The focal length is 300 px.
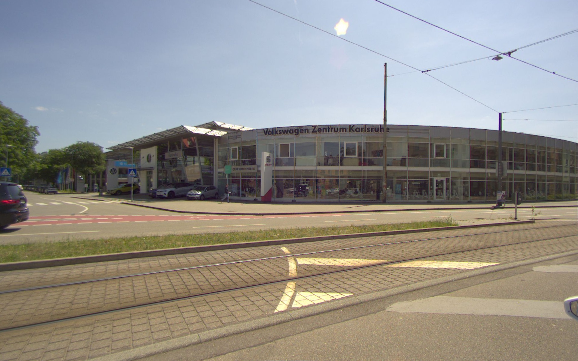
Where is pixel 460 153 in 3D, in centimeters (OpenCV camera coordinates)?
(1724, -286, 3015)

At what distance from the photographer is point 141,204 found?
2433 cm

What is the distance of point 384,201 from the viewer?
26.3m

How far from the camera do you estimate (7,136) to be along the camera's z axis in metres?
54.4

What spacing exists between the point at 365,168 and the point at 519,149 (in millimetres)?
22661

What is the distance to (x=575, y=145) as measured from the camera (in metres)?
39.2

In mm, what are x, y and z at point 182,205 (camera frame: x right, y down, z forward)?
(-8238, 1617, 22387)

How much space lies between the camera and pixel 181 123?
97.9ft

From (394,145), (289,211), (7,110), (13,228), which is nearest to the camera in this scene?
(13,228)

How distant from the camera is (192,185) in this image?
3474 centimetres

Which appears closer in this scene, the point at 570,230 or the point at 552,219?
the point at 570,230

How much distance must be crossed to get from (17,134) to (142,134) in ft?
135

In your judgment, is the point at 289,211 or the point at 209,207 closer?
the point at 289,211

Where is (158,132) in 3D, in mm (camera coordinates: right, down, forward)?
(-15602, -5660, 34767)

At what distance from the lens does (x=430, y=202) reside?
2520 cm

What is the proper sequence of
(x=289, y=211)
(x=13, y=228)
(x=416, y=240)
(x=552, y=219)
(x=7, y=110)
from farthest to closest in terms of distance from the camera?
(x=7, y=110), (x=289, y=211), (x=552, y=219), (x=13, y=228), (x=416, y=240)

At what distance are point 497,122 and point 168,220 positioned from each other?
2800 centimetres

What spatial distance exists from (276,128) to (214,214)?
1570 centimetres

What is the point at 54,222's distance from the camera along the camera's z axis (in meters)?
11.5

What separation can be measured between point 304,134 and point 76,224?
21.3 meters

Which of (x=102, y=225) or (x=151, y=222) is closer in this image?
(x=102, y=225)

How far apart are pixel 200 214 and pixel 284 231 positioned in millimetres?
8923

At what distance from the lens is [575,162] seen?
3925cm
